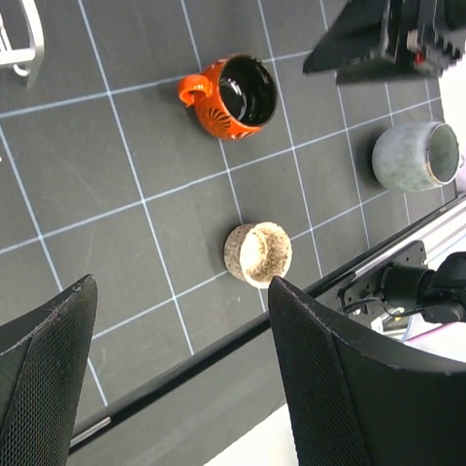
Would taping a card over the left half of the image leave the dish rack at (x=24, y=60) mostly uncovered?
Options: no | yes
Answer: no
To tow the dish rack at (x=24, y=60) toward the nearer side edge of the picture, do you pull it right?
Options: yes | no
Answer: no
